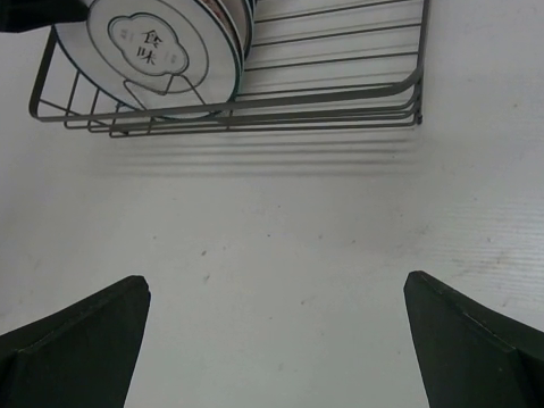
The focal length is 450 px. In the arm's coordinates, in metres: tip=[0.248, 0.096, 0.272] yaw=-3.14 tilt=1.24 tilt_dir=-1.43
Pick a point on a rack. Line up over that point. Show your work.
Rack: pixel (339, 48)
Going straight down, the gripper lands at: (407, 341)
Error right in the picture ≈ -0.040 m
Error up in the picture ≈ 0.297 m
Picture right, in the arm's axes = (cos(yaw), sin(yaw)) = (cos(-3.14), sin(-3.14)) = (-1.000, -0.002)
Picture up, in the arm's axes = (-sin(yaw), cos(yaw)) = (0.002, -1.000)
Move = error right * picture right + error up * picture up = -0.040 * (-1.000, -0.002) + 0.297 * (0.002, -1.000) = (0.041, -0.297) m
New position = tip + move = (0.248, 0.096) + (0.041, -0.297) = (0.289, -0.201) m
Length of the move = sqrt(0.041^2 + (-0.297)^2) = 0.300 m
Lined up before the move (within 0.02 m)? 0.300 >= 0.02, so no
